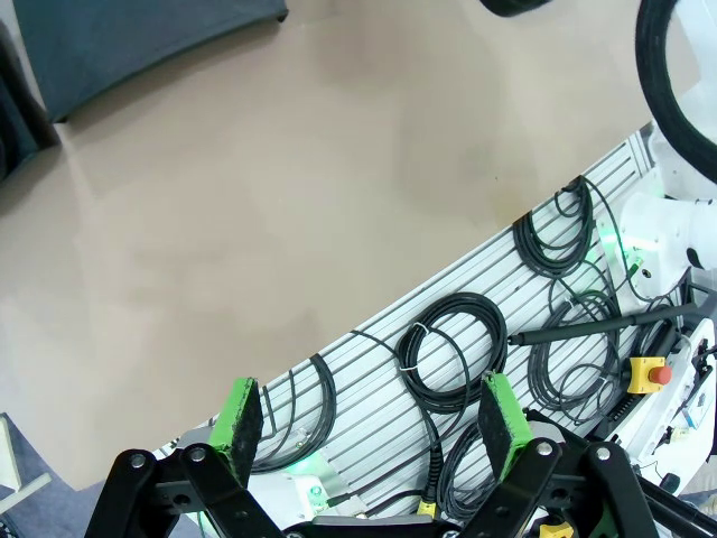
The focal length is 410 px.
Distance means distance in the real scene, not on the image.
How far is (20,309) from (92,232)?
0.119 m

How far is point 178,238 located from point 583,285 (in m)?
0.639

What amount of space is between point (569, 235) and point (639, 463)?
20.81 inches

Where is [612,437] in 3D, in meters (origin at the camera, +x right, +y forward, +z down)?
(0.514, 0.653, 0.334)

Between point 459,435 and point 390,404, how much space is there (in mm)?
139

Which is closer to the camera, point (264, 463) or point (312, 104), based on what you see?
point (312, 104)

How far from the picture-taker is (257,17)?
0.269m

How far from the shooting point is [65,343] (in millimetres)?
319

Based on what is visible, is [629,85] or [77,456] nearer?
[77,456]

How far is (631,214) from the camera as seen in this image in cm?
61.6

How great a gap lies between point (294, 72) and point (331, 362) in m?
0.370

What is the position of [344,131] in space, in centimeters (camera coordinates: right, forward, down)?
(-1.2, 36.2, -13.0)

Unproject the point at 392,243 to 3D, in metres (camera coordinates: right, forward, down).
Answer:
(0.034, 0.389, -0.027)

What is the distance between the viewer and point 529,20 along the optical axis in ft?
1.292

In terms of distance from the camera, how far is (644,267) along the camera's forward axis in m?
0.609

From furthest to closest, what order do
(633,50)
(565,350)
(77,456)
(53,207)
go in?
(565,350) > (633,50) > (77,456) > (53,207)

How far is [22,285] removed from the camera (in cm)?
29.9

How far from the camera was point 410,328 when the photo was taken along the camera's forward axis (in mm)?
552

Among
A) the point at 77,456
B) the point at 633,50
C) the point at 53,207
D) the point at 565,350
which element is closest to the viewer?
the point at 53,207

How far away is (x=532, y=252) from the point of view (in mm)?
592

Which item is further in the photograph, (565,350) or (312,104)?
(565,350)

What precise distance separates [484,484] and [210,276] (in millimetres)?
597

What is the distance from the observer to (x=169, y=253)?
0.337 meters
